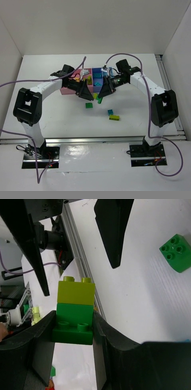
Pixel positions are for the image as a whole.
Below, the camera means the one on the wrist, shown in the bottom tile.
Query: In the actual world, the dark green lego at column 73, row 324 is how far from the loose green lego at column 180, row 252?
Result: approx. 194 mm
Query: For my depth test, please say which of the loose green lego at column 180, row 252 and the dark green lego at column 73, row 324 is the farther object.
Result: the loose green lego
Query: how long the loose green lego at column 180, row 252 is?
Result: approx. 51 mm
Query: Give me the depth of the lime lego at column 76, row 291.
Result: approx. 132 mm
